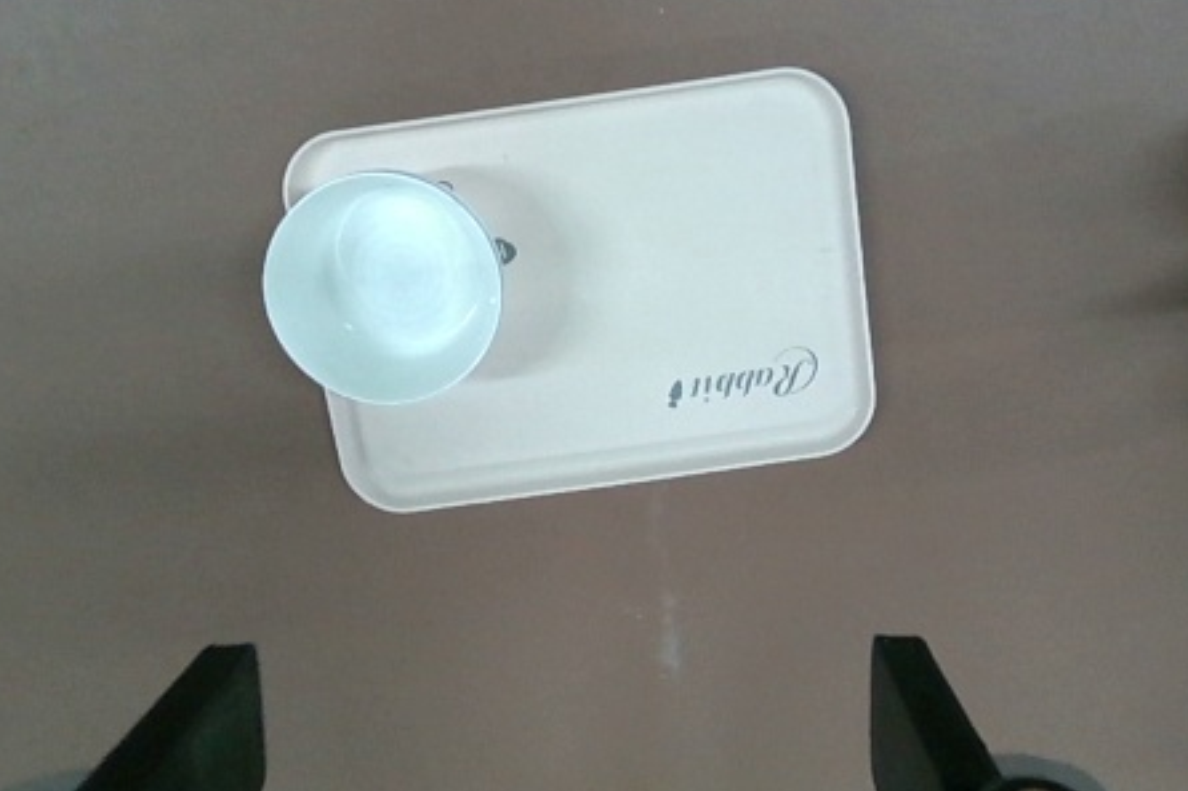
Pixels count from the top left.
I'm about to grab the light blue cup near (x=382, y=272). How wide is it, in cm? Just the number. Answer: 11.9
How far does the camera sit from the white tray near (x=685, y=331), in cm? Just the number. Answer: 58.3
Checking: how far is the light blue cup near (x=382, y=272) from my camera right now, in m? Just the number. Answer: 0.555
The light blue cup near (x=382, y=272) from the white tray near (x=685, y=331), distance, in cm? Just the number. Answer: 17.0
